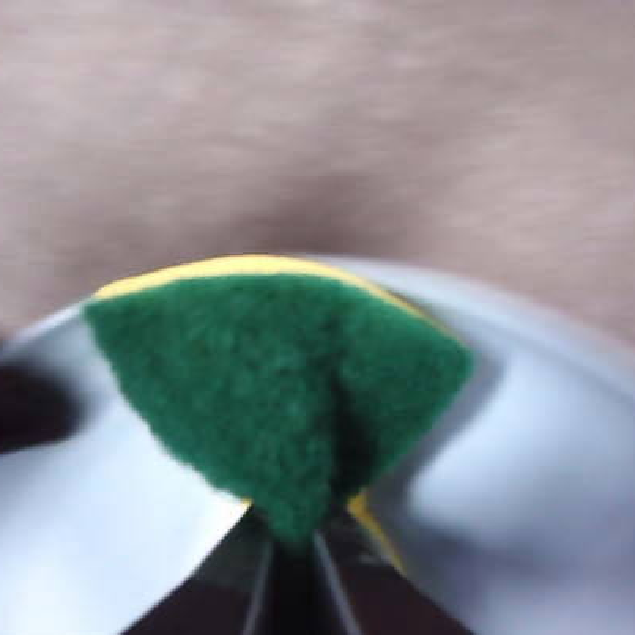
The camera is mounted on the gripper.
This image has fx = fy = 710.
The real-world width of the sponge @ column 282, row 374 is close to 6 cm.
